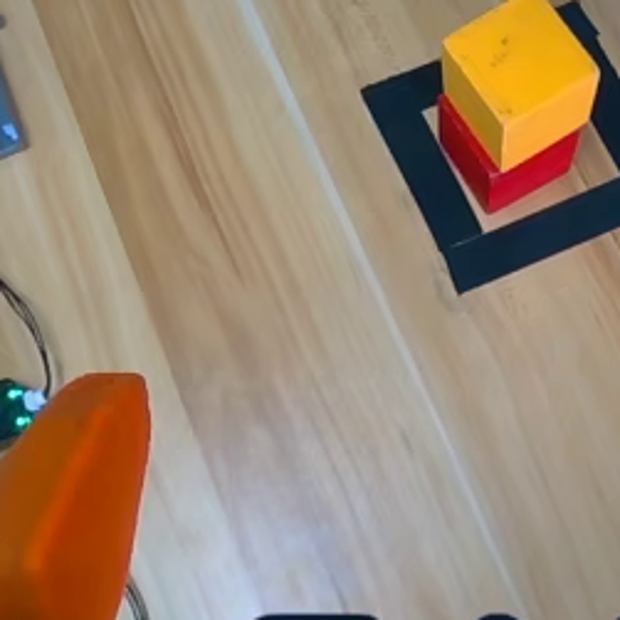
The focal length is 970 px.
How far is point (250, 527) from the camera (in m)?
0.38
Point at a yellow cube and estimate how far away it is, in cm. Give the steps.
Location: (519, 72)
Endpoints: (484, 18), (557, 139)
Size in the image = √((557 - 484)² + (139 - 18)²) = 141 px
True size ≈ 5.0 cm
Distance from the camera = focal length · true size / size in the image = 970 · 5.0 / 141 = 34.4 cm
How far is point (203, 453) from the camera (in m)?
0.39
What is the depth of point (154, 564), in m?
0.38
